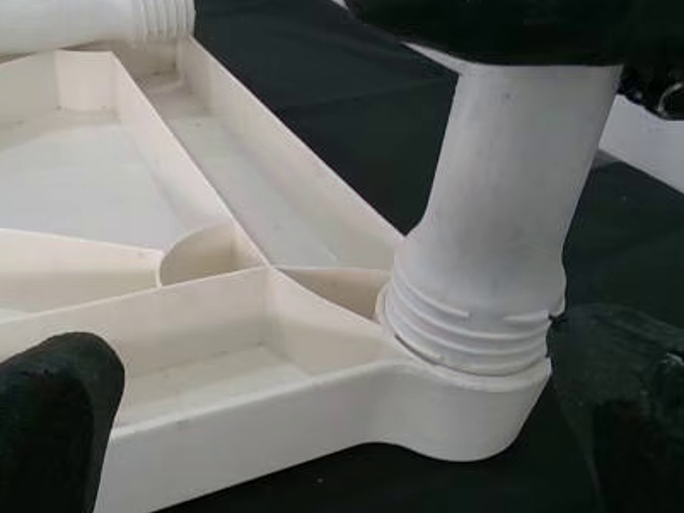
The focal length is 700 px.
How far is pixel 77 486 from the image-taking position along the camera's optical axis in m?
0.077

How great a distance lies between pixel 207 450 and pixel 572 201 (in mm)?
116

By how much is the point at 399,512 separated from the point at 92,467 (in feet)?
0.426

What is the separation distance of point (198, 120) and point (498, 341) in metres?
0.245

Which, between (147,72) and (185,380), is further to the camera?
(147,72)

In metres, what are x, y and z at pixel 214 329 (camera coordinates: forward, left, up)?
(0.221, 0.042, -0.024)

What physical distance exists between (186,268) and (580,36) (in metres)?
0.155

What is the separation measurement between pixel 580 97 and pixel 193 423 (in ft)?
0.399

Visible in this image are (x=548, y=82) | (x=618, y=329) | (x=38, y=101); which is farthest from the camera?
(x=38, y=101)

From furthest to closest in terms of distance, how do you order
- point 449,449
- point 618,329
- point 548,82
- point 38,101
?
point 38,101
point 449,449
point 548,82
point 618,329

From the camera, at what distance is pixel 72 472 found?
0.250 ft

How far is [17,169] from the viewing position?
12.10 inches

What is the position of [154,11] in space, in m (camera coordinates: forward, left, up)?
(0.377, 0.105, 0.137)

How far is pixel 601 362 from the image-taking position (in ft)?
0.287

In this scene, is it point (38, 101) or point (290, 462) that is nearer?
point (290, 462)

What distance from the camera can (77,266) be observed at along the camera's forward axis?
223mm

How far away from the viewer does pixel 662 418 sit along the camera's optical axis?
0.245 feet

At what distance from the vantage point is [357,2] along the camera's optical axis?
11.7 cm

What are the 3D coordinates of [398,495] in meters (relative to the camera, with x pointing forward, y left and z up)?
(0.199, -0.016, -0.069)

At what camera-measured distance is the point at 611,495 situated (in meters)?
0.084

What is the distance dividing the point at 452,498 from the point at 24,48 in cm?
30.5

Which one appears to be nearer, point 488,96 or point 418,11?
point 418,11

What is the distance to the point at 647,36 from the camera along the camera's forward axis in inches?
4.69
